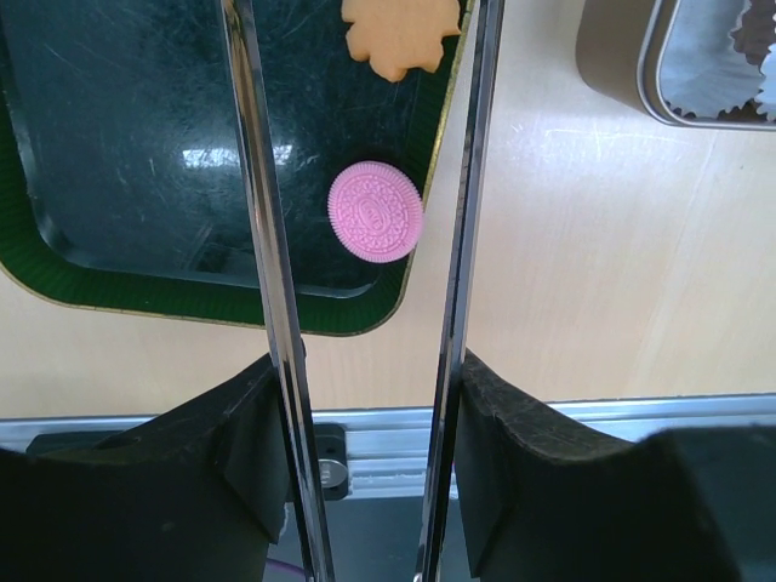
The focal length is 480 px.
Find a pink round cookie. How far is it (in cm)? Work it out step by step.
Location: (377, 214)
Edges: (375, 161), (375, 262)
Apparent size = 262 - 161 = 101 px
True size ≈ 4.4 cm
Distance = focal length · true size / apparent size = 480 · 4.4 / 101 = 20.9 cm
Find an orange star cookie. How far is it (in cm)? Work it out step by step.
Location: (400, 29)
Edges: (346, 41), (441, 41)
Apparent size = 441 - 346 = 95 px
True size ≈ 3.5 cm
Distance = focal length · true size / apparent size = 480 · 3.5 / 95 = 17.7 cm
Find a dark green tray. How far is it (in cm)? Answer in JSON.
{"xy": [108, 146], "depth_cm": 20.3}
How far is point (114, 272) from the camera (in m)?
0.233
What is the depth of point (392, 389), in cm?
29.2
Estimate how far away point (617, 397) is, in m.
0.307
